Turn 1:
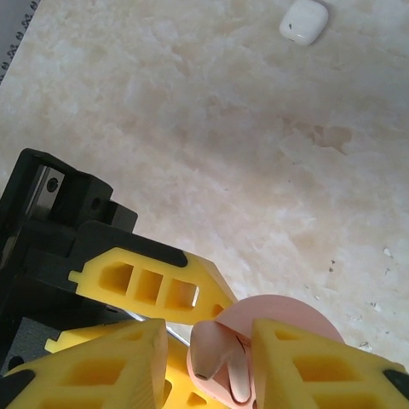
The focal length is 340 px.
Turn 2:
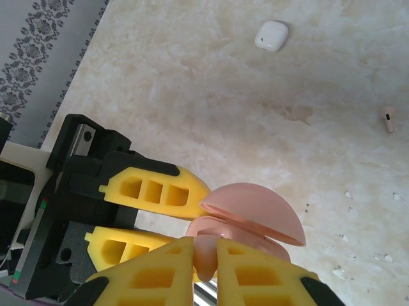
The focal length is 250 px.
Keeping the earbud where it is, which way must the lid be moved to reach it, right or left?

right

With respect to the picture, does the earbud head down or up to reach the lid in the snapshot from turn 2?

down

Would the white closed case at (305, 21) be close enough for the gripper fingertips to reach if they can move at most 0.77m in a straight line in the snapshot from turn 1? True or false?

true

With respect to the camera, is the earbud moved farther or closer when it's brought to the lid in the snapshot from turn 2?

closer

